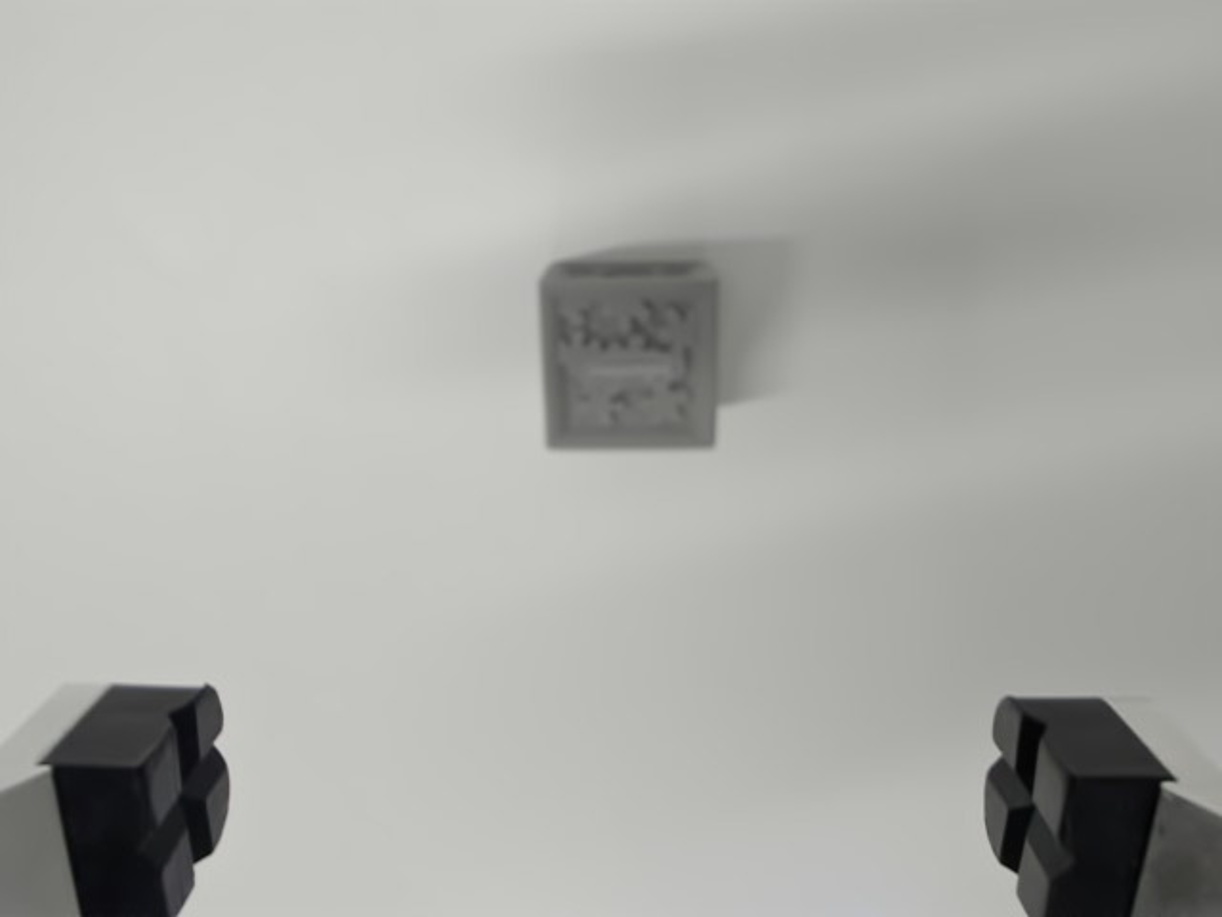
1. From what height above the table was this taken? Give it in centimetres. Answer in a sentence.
The lens's height over the table is 34.8 centimetres.
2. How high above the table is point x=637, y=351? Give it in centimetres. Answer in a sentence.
Point x=637, y=351 is 5.2 centimetres above the table.
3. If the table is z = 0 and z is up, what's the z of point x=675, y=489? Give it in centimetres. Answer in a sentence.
Measured up from the table, point x=675, y=489 is at 0.0 centimetres.
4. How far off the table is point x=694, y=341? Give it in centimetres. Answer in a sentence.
Relative to the table, the height of point x=694, y=341 is 5.2 centimetres.
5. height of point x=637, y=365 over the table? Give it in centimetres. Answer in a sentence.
Relative to the table, the height of point x=637, y=365 is 5.3 centimetres.
